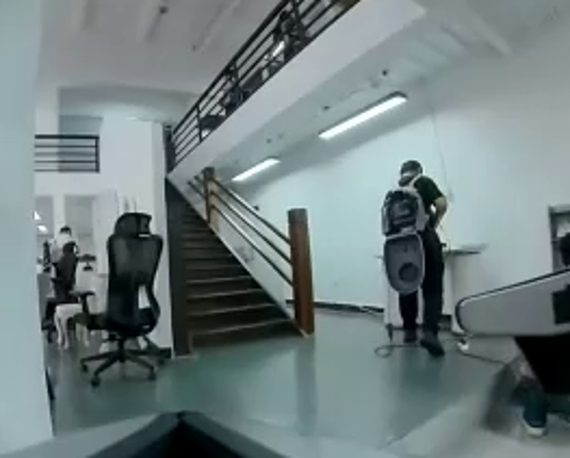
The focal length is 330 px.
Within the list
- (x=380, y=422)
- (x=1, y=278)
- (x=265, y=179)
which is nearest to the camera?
(x=1, y=278)

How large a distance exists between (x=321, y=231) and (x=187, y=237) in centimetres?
191.6

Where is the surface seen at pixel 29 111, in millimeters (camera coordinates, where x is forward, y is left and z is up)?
(494, 482, 249)

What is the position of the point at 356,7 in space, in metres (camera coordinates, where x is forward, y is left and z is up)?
(2.587, -0.690, 1.818)

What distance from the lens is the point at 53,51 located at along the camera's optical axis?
17.471 feet

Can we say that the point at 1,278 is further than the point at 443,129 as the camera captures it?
No

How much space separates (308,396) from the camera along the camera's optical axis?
177.3 cm

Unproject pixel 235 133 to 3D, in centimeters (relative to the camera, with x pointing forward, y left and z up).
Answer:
(426.2, 61.5, 126.8)

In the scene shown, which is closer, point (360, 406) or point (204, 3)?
point (360, 406)

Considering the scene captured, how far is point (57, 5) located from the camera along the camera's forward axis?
4.625 m

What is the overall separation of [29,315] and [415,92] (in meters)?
4.059

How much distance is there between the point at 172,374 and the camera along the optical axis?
2.031 m

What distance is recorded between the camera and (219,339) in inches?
110.99

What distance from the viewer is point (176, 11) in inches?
229.91

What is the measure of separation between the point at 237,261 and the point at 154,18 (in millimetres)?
5357

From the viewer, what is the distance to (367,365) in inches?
89.93

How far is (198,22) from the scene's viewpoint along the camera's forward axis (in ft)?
20.736

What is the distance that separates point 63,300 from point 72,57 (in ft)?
18.591

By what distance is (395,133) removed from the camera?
152.20 inches

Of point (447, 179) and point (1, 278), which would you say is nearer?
point (1, 278)

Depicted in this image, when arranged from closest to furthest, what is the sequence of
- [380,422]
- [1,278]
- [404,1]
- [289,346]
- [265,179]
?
[1,278], [380,422], [404,1], [289,346], [265,179]

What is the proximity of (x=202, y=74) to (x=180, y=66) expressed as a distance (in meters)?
0.546

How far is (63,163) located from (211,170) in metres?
3.136
